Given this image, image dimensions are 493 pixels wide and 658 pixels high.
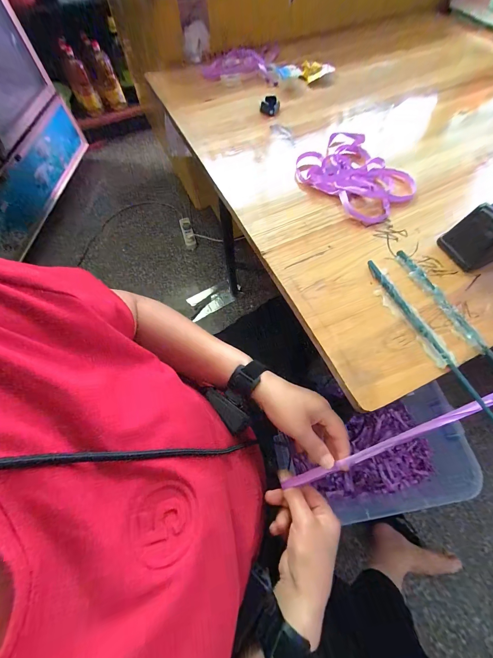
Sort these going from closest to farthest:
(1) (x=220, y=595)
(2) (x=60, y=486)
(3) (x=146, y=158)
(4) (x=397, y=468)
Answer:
1. (2) (x=60, y=486)
2. (1) (x=220, y=595)
3. (4) (x=397, y=468)
4. (3) (x=146, y=158)

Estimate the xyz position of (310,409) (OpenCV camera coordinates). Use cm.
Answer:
(7.8, 9.9, 32.4)

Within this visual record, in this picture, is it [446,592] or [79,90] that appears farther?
[79,90]

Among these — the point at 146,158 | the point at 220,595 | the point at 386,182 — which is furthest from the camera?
the point at 146,158

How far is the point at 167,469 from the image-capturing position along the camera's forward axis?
7.83 inches

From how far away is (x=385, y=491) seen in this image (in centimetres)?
69.3

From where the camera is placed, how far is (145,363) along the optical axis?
247mm

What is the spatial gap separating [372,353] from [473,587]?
0.987m

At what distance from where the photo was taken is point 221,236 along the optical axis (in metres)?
1.325

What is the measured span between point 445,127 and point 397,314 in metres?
0.539

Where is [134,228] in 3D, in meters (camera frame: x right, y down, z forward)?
(-0.610, -0.546, 1.432)

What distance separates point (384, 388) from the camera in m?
0.282

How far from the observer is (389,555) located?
740mm

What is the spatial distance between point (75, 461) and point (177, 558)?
97 millimetres

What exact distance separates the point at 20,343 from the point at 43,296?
0.038 m

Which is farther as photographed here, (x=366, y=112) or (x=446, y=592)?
(x=446, y=592)

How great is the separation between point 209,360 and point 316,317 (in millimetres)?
145

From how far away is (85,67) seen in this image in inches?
66.85

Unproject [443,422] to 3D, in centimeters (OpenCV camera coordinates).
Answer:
(22.1, 10.4, 29.4)

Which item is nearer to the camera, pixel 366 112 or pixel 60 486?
pixel 60 486

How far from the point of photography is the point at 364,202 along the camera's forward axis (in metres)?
0.398

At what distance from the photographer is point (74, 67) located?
167.4 centimetres

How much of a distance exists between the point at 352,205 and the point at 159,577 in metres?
0.466
